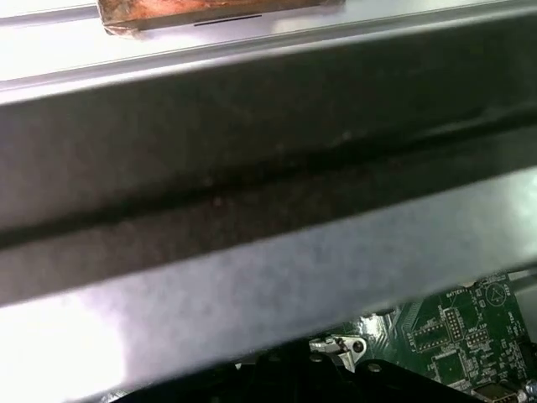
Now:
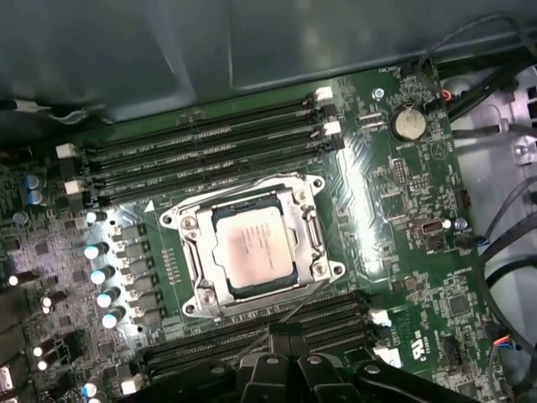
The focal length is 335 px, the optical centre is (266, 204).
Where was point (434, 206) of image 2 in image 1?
[498, 365]
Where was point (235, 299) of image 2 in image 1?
out of view
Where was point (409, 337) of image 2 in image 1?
out of view
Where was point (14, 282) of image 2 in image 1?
out of view
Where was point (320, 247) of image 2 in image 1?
out of view
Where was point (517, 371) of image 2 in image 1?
out of view
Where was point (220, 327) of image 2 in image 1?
out of view
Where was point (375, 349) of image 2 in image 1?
out of view
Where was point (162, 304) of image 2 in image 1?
out of view
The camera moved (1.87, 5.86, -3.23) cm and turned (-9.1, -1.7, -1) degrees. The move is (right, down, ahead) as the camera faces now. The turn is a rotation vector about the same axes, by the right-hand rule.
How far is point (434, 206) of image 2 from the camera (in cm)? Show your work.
Same point in image 1: (498, 365)
Lens distortion: small
Without the rotation = (498, 365) rotated by (9.1, 1.7, 1) degrees = (496, 310)
Shift in y = 310 - 206 = 104 px
Pixels from centre = 310 - 204 = 106 px
Depth = (focal length * move down - pixels from centre * move ahead) / shift = (335 * 5.86 - 106 * (-3.23)) / 104 = (1963.1 - (-342.38)) / 104 = 2305.48 / 104 = 22.2 cm
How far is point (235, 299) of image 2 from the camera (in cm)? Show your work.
Same point in image 1: out of view, so can't triangulate
Depth ≈ 20.1 cm
